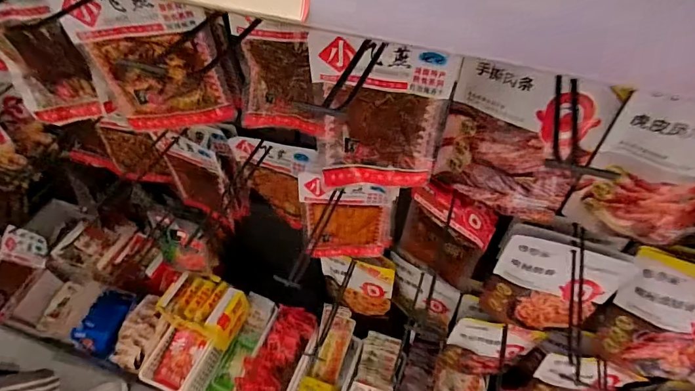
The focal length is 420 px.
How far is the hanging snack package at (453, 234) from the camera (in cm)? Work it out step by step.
Endpoints: (406, 214), (485, 251)
Physical size: about 15.6 cm
Size in the image = sqrt((485 - 406)^2 + (251 - 214)^2) = 87 px
Depth = focal length * physical size / size in the image = 420 * 15.6 / 87 = 75.3 cm
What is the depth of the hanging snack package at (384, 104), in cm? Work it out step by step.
Endpoints: (387, 43), (386, 186)
Physical size: about 16.6 cm
Size in the image = sqrt((387 - 386)^2 + (186 - 43)^2) = 143 px
Depth = focal length * physical size / size in the image = 420 * 16.6 / 143 = 48.8 cm
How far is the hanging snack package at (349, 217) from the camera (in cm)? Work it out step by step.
Endpoints: (298, 193), (399, 193)
Physical size: about 18.9 cm
Size in the image = 399 - 298 = 101 px
Depth = focal length * physical size / size in the image = 420 * 18.9 / 101 = 78.6 cm
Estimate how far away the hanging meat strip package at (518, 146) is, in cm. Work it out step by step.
Endpoints: (446, 118), (592, 155)
Physical size: about 18.6 cm
Size in the image = sqrt((592 - 446)^2 + (155 - 118)^2) = 151 px
Depth = focal length * physical size / size in the image = 420 * 18.6 / 151 = 51.7 cm
